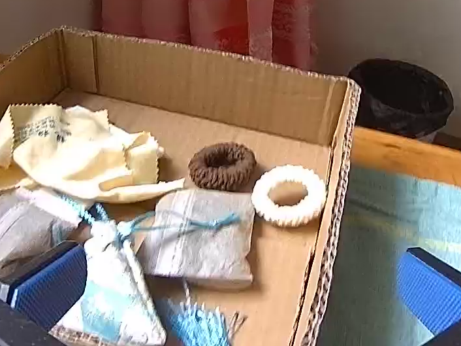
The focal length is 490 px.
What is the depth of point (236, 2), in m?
0.824
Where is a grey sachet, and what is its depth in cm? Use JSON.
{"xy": [206, 244], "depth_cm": 27.5}
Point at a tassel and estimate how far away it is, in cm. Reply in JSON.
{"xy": [204, 339], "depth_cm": 24.2}
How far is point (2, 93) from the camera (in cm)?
34.0
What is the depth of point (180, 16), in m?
0.827
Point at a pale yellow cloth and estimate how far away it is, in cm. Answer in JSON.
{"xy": [65, 152], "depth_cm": 32.5}
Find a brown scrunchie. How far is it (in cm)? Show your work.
Pixel: (223, 167)
Endpoints: (188, 167), (258, 167)
Size in pixels = 258 - 188 = 70 px
True size ≈ 5.0 cm
Depth = focal length * true size / size in pixels = 490 * 5.0 / 70 = 35.0 cm
